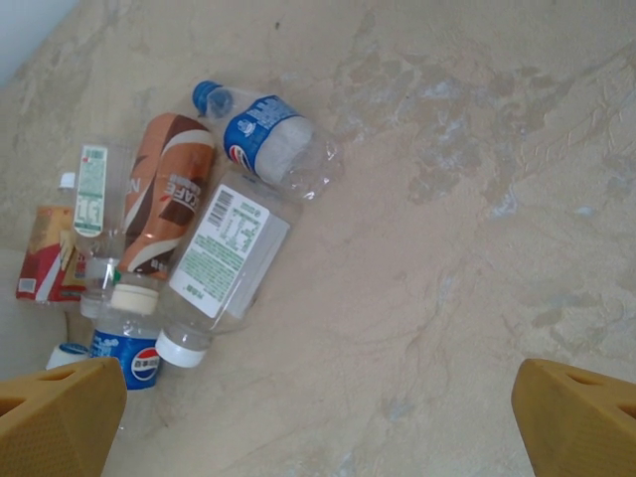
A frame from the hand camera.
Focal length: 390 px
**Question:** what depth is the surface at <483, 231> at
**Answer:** The camera is separated from the surface at <483, 231> by 0.27 m.

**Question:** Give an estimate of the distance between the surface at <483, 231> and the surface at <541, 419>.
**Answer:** The surface at <483, 231> and the surface at <541, 419> sit about 0.21 m from each other.

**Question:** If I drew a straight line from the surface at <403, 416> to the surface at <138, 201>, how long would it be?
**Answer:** The straight-line distance between the surface at <403, 416> and the surface at <138, 201> is 0.25 m.

